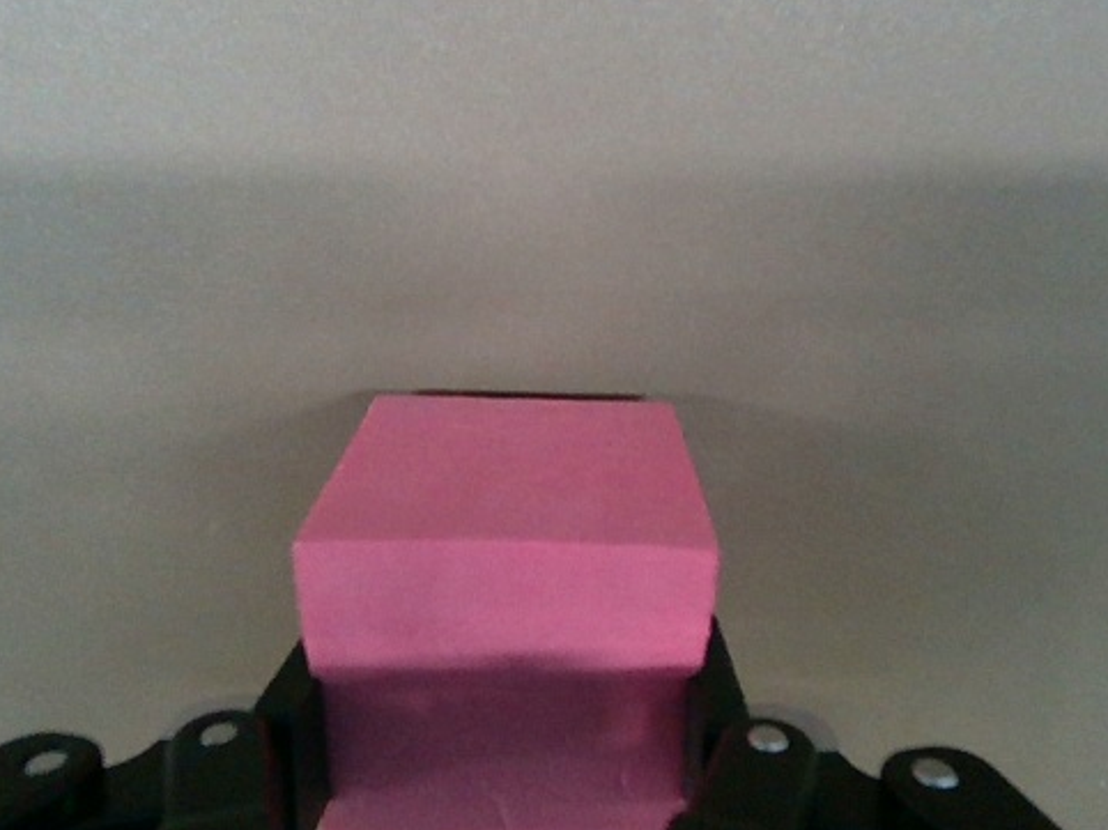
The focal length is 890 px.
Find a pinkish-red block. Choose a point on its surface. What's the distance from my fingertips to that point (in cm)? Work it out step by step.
Where the fingertips would meet: pixel (516, 682), depth ≈ 16.4 cm
Pinkish-red block: pixel (506, 555), depth ≈ 12.5 cm
Forward = object depth - fingertip depth = 12.5 - 16.4 = -3.9 cm
Right of the fingertips ≈ 0.1 cm
Down from the fingertips ≈ -3.3 cm
Distance = √(forward² + right² + down²) = √((-3.9)² + 0.1² + (-3.3)²) = 5.1 cm
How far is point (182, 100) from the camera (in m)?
0.166
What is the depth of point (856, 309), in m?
0.185
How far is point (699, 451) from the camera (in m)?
0.193
